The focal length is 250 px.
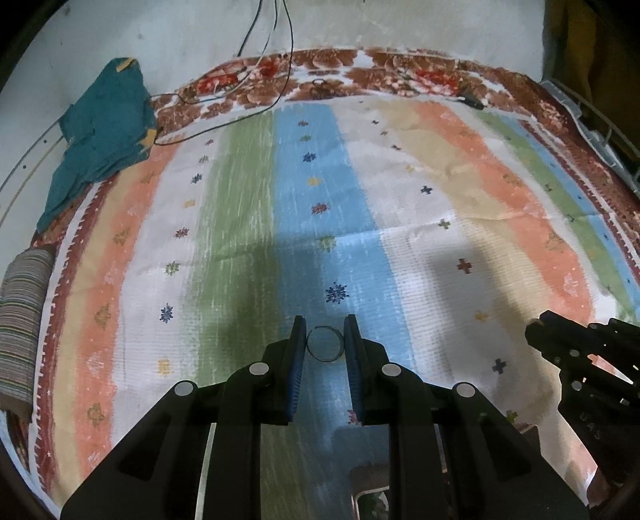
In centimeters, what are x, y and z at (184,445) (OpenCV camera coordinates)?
(-3.5, 4.6, 4.2)

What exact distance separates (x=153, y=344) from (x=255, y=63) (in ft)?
2.695

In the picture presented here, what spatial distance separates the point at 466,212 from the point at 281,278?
0.244 m

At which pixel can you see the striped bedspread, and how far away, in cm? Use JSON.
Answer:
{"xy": [256, 208], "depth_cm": 30.3}

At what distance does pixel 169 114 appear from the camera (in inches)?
20.15

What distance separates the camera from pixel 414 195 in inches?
11.60

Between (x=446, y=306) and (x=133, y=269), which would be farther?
(x=133, y=269)

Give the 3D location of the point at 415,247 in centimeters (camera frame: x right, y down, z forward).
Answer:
(9.9, -1.8, 25.4)

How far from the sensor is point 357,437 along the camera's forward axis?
16.4 cm

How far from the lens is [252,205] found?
306 millimetres

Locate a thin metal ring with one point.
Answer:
[325,344]

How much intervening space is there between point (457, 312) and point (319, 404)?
155 millimetres

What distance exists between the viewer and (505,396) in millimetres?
162

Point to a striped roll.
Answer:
(19, 319)

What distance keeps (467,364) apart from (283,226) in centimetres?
24.7

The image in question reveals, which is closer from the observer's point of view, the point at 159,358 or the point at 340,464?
the point at 340,464

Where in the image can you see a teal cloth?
(100, 136)

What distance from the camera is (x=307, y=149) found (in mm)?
367

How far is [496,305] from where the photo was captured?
211mm

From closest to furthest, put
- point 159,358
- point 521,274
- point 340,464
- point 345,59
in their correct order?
1. point 340,464
2. point 159,358
3. point 521,274
4. point 345,59

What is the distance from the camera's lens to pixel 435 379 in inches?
7.26
